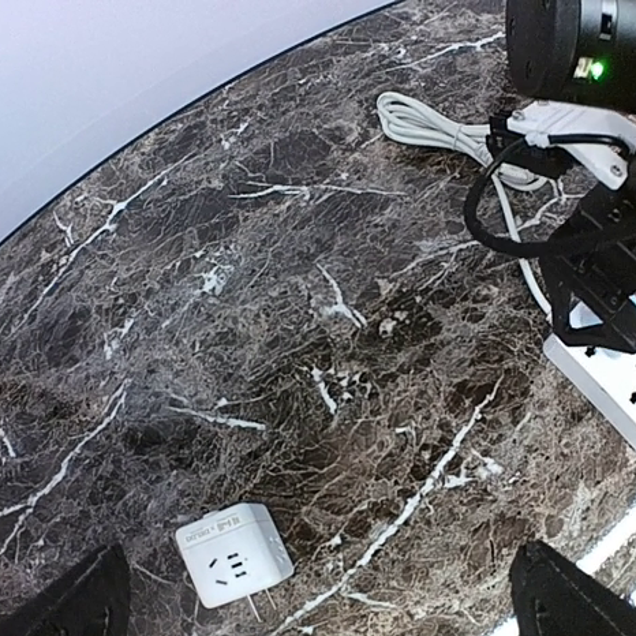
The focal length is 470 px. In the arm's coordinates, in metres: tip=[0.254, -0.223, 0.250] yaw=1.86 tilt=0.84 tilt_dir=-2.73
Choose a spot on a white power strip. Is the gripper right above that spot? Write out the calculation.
White power strip: at (628, 388)
Going straight down, the gripper lands at: (370, 539)
Gap right in the image ~ 0.197 m
Gap up in the image ~ 0.086 m
Image right, in the arm's axes = (cos(yaw), sin(yaw)) = (cos(1.86), sin(1.86)) = (-0.285, 0.958)
Image up, in the arm's axes = (-sin(yaw), cos(yaw)) = (-0.958, -0.285)
Move = gap right * image right + gap up * image up = 0.197 * (-0.285, 0.958) + 0.086 * (-0.958, -0.285) = (-0.139, 0.164) m
Target = tip + move = (0.254, -0.223) + (-0.139, 0.164) = (0.115, -0.059) m
Distance to move = sqrt((-0.139)**2 + 0.164**2) = 0.215 m
Lined up (within 0.02 m)? 0.215 >= 0.02, so no
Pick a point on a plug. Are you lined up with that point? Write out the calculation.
Plug: at (234, 552)
Going straight down, the gripper lands at: (370, 539)
Gap right in the image ~ -0.081 m
Gap up in the image ~ -0.006 m
Image right, in the arm's axes = (cos(yaw), sin(yaw)) = (cos(1.86), sin(1.86)) = (-0.285, 0.958)
Image up, in the arm's axes = (-sin(yaw), cos(yaw)) = (-0.958, -0.285)
Move = gap right * image right + gap up * image up = -0.081 * (-0.285, 0.958) + (-0.006) * (-0.958, -0.285) = (0.029, -0.076) m
Target = tip + move = (0.254, -0.223) + (0.029, -0.076) = (0.283, -0.299) m
Distance to move = sqrt(0.029**2 + (-0.076)**2) = 0.081 m
Lined up (within 0.02 m)? 0.081 >= 0.02, so no
